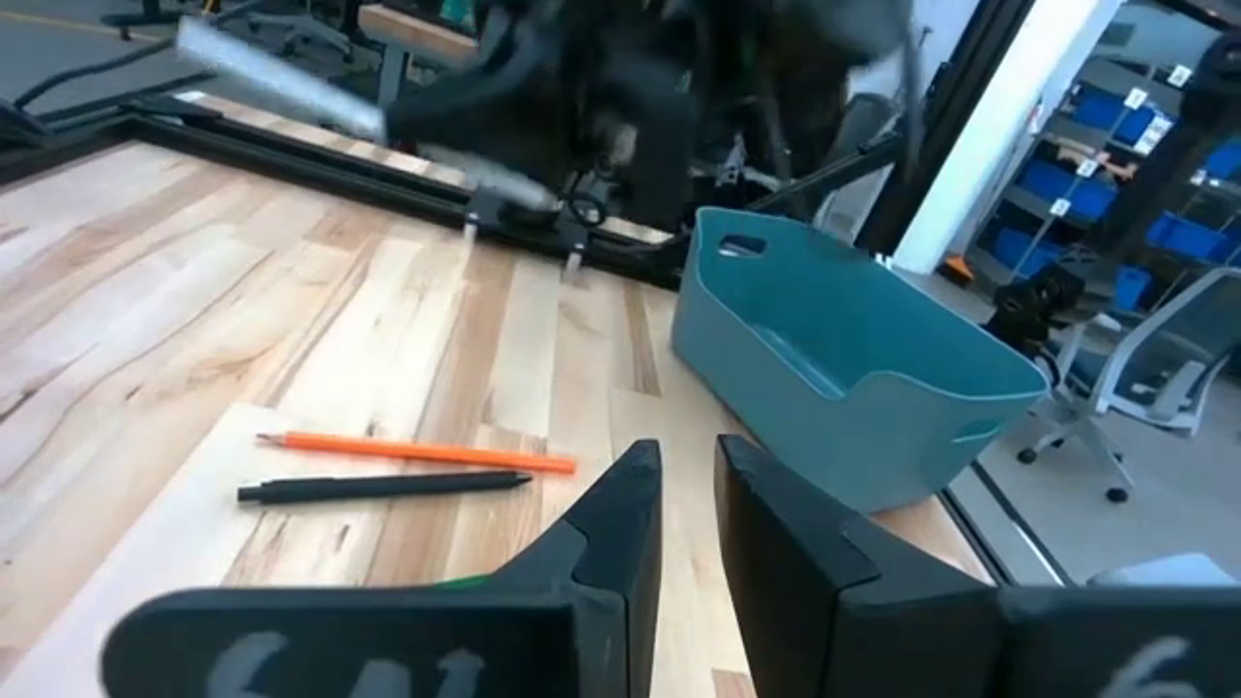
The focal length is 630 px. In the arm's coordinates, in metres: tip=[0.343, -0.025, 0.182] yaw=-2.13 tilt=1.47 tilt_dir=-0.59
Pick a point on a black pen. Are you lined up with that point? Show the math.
Black pen: at (303, 491)
Spot straight below the gripper: below the picture
Error right in the picture: about -0.118 m
Error up in the picture: about 0.153 m
Picture right, in the arm's axes = (cos(yaw), sin(yaw)) = (cos(-2.13), sin(-2.13)) = (-0.531, -0.848)
Picture up, in the arm's axes = (-sin(yaw), cos(yaw)) = (0.848, -0.531)
Move = error right * picture right + error up * picture up = -0.118 * (-0.531, -0.848) + 0.153 * (0.848, -0.531) = (0.192, 0.019) m
New position = tip + move = (0.343, -0.025) + (0.192, 0.019) = (0.535, -0.006) m
Length of the move = sqrt(0.192^2 + 0.019^2) = 0.193 m
Lined up (within 0.02 m)? 0.193 >= 0.02, so no
